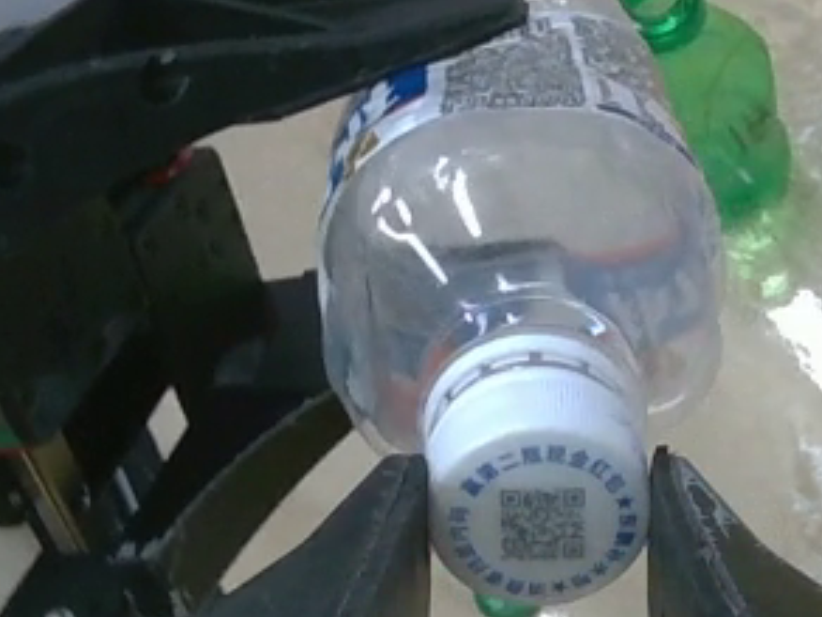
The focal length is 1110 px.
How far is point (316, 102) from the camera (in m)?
0.209
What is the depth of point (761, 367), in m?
0.489
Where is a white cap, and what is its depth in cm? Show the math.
Location: (533, 415)
Edge pixels: (526, 333), (546, 602)
Apparent size = sqrt((546 - 526)^2 + (602 - 333)^2) = 270 px
Real size ≈ 3.6 cm
Depth = focal length * real size / apparent size = 1110 * 3.6 / 270 = 14.8 cm
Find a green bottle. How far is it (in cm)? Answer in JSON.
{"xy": [713, 57], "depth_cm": 40.3}
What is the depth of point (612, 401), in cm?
14.4
